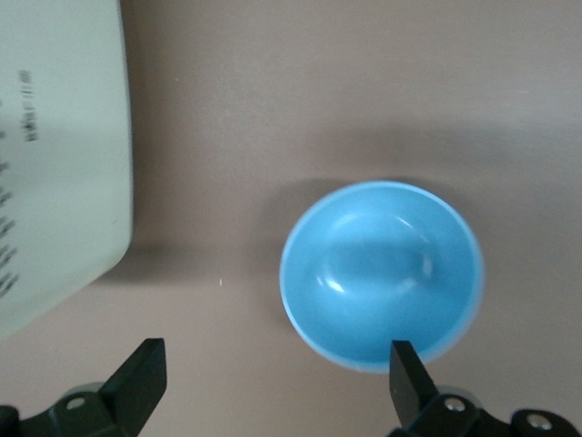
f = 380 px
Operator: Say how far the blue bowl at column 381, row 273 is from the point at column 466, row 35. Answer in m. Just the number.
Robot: 0.184
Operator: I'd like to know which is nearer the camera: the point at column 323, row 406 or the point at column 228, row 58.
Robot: point at column 228, row 58
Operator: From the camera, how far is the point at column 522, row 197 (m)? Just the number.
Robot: 0.289
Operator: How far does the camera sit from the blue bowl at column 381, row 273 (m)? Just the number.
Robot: 0.295
